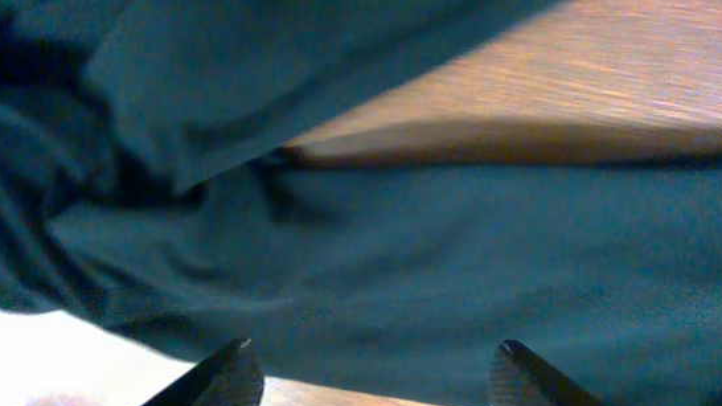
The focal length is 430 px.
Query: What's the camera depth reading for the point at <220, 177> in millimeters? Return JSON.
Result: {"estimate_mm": 209}
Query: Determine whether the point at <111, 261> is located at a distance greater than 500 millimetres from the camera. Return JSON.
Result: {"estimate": false}
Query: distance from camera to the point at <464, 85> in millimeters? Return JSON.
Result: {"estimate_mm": 181}
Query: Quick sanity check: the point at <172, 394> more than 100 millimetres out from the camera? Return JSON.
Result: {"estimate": false}
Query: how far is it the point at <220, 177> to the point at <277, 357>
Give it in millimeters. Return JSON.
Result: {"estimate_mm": 114}
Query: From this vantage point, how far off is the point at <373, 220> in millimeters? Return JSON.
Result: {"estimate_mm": 209}
